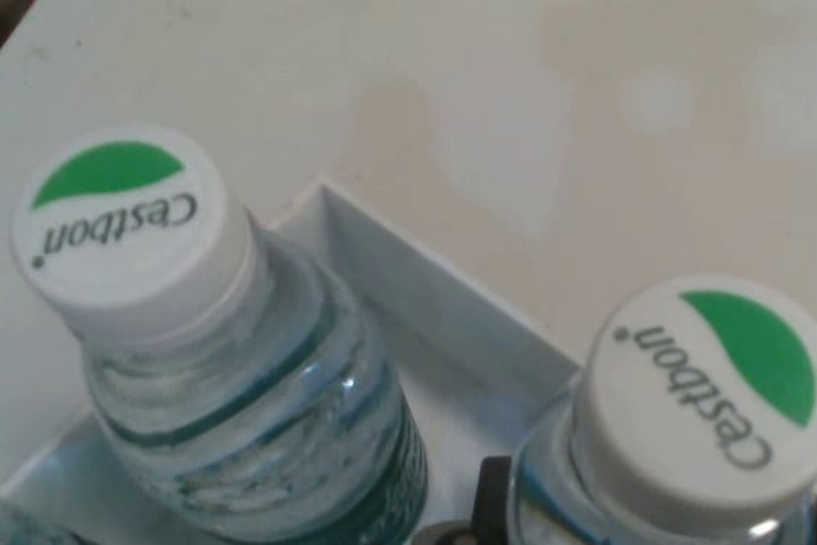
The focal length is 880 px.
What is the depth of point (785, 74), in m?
0.375
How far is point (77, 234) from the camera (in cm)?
12.9
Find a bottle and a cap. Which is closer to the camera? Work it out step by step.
Bottle: pixel (250, 403), depth ≈ 16.3 cm
Cap: pixel (134, 240), depth ≈ 12.9 cm
Compare the depths: 12.9 < 16.3
Answer: cap
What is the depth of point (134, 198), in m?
0.132
